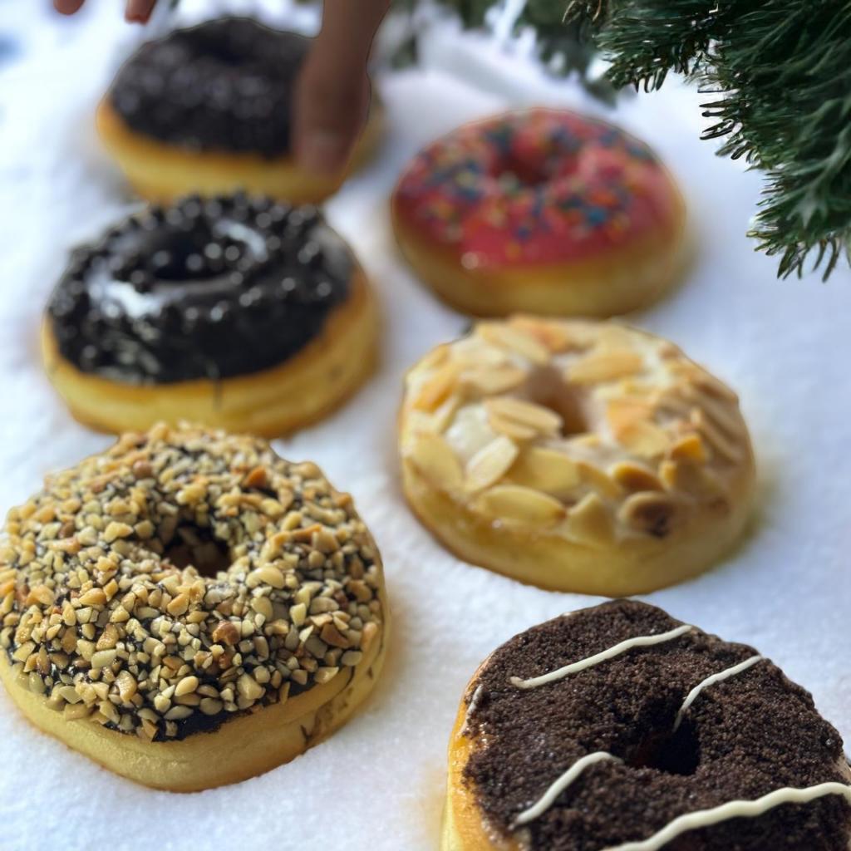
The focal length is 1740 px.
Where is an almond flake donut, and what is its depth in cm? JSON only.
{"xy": [576, 456], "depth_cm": 44.2}
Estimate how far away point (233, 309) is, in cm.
46.7
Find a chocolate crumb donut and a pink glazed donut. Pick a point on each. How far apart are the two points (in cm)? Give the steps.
Chocolate crumb donut: pixel (211, 318), depth ~ 46.4 cm
Pink glazed donut: pixel (539, 216), depth ~ 51.6 cm
Gap across the image ~ 9.7 cm
Depth gap = 51.6 - 46.4 = 5.2 cm
Total distance = sqrt(gap across the image**2 + depth gap**2) = sqrt(9.7**2 + 5.2**2) = 11.0 cm
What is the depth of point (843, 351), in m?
0.49
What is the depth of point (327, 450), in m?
0.47
